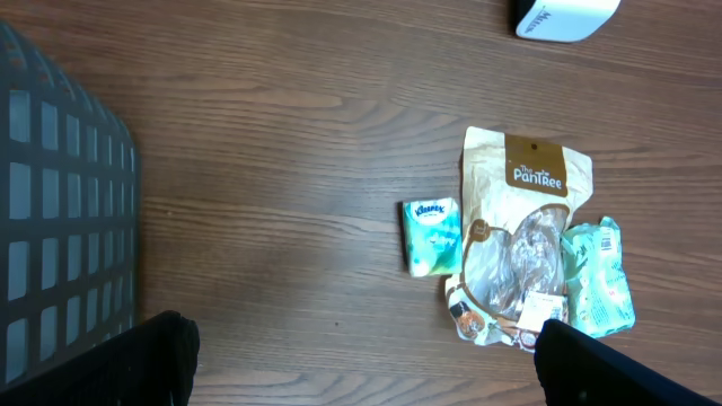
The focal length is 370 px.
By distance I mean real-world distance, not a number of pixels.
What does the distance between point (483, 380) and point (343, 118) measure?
0.320 meters

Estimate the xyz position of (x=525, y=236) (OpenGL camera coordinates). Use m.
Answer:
(0.167, -0.033, -0.377)

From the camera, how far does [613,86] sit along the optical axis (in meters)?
0.430

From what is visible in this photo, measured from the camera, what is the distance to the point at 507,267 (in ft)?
1.233

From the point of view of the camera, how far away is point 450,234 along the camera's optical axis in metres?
0.358

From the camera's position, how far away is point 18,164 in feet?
0.524

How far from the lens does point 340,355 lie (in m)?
0.375

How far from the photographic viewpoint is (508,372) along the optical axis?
15.80 inches

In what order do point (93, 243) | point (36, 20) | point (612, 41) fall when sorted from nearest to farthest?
1. point (93, 243)
2. point (36, 20)
3. point (612, 41)

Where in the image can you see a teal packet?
(596,293)

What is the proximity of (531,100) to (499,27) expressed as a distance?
0.090 metres

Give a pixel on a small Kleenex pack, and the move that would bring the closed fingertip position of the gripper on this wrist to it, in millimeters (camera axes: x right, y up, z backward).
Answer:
(432, 237), offset (69, 1, -264)

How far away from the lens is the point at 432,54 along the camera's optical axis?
1.305 feet

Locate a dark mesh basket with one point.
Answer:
[55, 226]

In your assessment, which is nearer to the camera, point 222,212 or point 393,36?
point 222,212

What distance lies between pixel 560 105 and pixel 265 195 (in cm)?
34.5

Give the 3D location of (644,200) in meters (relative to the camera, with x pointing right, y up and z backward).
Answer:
(0.335, 0.005, -0.432)

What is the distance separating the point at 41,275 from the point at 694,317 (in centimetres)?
62.3

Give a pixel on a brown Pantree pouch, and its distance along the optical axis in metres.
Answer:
(528, 181), 0.379 metres

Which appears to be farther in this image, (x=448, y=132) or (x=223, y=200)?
(x=448, y=132)

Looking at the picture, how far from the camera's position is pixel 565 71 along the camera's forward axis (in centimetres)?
42.1
